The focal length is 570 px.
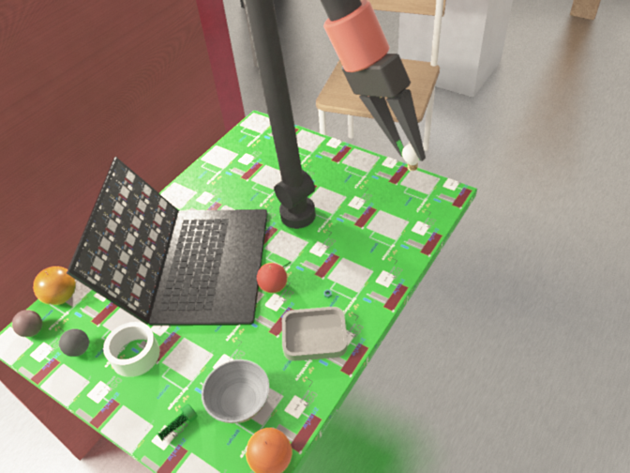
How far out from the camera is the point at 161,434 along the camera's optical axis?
3.307ft

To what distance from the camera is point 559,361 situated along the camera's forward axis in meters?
1.966

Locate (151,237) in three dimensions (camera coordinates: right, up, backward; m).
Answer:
(-0.367, -0.003, -1.282)

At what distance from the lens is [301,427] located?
1.023 meters

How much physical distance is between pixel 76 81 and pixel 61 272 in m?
0.444

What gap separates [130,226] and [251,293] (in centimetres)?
30.1

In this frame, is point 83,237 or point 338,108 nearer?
point 83,237

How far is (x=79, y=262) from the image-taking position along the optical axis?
108.9 cm

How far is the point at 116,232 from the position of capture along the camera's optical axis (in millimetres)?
1199

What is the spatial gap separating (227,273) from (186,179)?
1.185 ft

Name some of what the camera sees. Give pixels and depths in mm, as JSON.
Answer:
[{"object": "bolt", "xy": [178, 420], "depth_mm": 1025}, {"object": "bowl", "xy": [235, 391], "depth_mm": 1074}, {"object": "ball", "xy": [74, 343], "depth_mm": 1119}]

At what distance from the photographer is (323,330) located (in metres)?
1.152

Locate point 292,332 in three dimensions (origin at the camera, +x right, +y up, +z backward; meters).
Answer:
(-0.047, -0.194, -1.154)

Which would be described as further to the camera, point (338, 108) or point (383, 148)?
point (383, 148)

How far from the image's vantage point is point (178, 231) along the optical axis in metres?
1.355

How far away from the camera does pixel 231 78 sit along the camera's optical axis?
8.250ft

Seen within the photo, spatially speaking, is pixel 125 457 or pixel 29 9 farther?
pixel 125 457

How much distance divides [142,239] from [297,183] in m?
0.362
